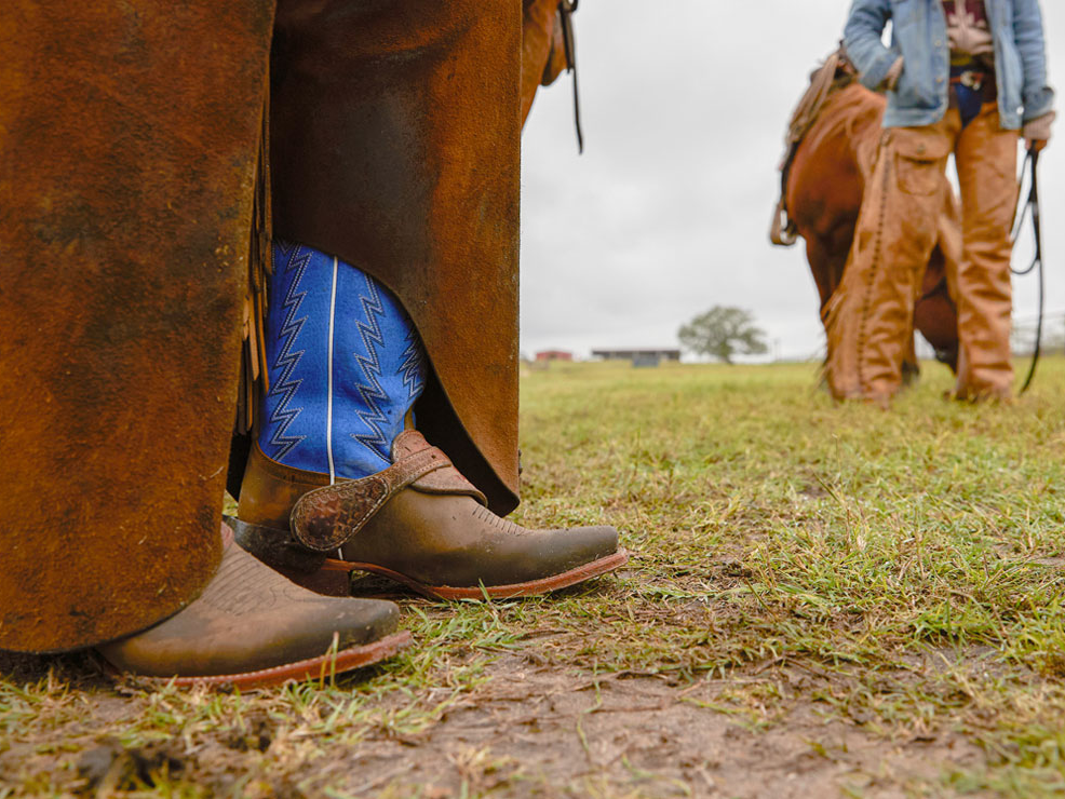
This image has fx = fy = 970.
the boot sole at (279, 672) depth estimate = 0.68 m
